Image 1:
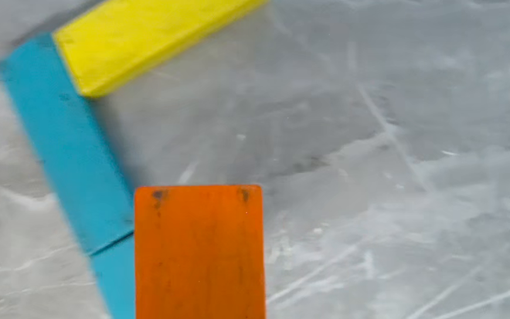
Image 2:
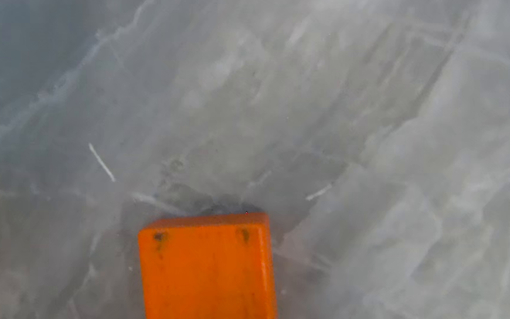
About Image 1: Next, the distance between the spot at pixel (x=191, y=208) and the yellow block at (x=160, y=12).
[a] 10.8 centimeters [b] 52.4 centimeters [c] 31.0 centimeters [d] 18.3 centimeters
[a]
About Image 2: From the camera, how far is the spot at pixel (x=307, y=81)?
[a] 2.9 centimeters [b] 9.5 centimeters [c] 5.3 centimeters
[b]
